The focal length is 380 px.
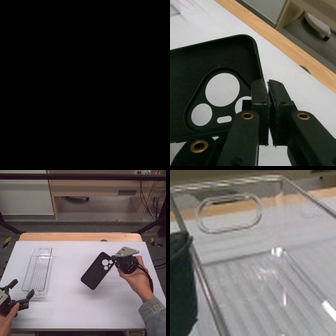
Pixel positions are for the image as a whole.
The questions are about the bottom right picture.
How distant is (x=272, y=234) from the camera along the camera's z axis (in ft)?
1.195

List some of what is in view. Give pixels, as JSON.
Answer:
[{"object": "clear tray", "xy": [330, 307]}]

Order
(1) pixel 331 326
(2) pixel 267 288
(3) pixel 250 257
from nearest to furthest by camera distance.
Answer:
(1) pixel 331 326, (2) pixel 267 288, (3) pixel 250 257

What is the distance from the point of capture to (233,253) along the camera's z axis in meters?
0.369

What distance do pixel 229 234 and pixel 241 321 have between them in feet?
0.406

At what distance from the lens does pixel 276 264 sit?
0.342 m

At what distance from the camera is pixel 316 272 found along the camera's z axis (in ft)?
1.001

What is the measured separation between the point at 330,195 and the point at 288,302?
0.332 m

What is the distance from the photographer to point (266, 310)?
283 mm

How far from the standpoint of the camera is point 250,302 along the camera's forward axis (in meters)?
0.294

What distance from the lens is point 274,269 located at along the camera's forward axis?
0.335 metres

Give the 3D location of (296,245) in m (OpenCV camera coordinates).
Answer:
(0.039, -0.007, 0.329)

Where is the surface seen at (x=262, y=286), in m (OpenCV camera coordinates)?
(0.009, 0.027, 0.312)

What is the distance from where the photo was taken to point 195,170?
4.945ft

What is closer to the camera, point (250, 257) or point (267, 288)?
point (267, 288)

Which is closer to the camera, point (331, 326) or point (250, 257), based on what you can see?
point (331, 326)

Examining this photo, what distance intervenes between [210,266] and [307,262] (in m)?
0.090

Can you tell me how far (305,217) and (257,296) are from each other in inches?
2.84
